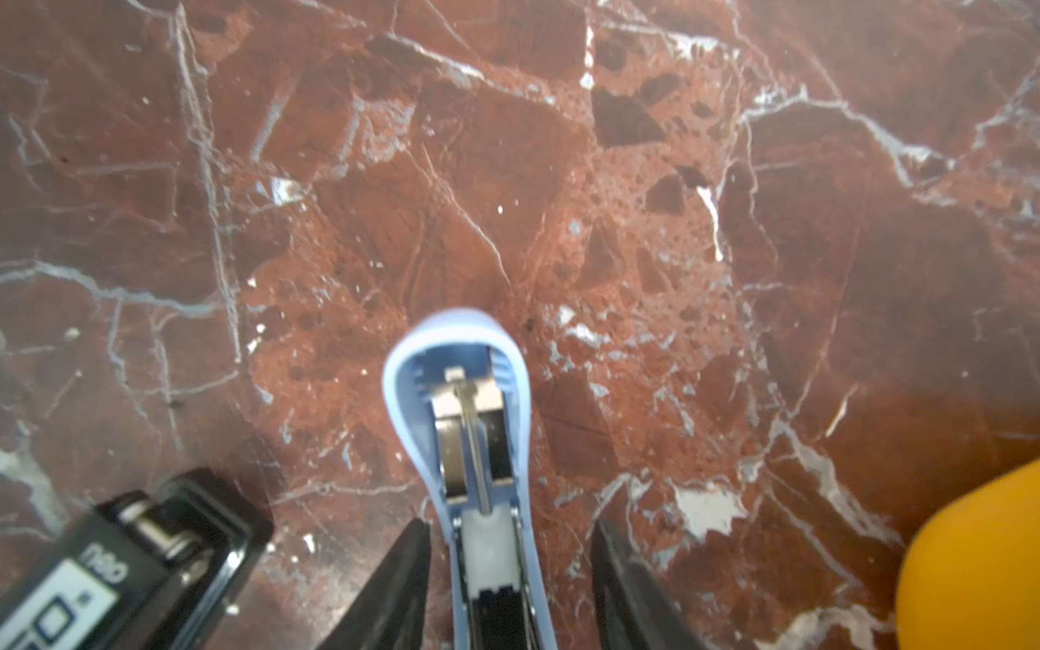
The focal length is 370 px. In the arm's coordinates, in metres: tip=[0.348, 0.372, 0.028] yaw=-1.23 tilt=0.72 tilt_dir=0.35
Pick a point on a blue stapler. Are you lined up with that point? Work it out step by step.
Blue stapler: pixel (467, 428)
Going straight down, the gripper lands at: (502, 536)
Offset right in the picture ≈ -0.009 m
Offset up in the picture ≈ 0.026 m
Picture right, in the arm's axes = (cos(yaw), sin(yaw)) = (cos(-1.23), sin(-1.23)) = (0.334, -0.942)
Picture up, in the arm's axes = (-sin(yaw), cos(yaw)) = (0.942, 0.334)
Move = offset right · picture right + offset up · picture up = -0.009 · (0.334, -0.942) + 0.026 · (0.942, 0.334) = (0.021, 0.017) m
Goal = tip + move = (0.348, 0.372) + (0.021, 0.017) = (0.369, 0.389) m
Length of the move = √(0.021² + 0.017²) = 0.027 m
Lined up (within 0.02 m)? 0.027 ≥ 0.02, so no
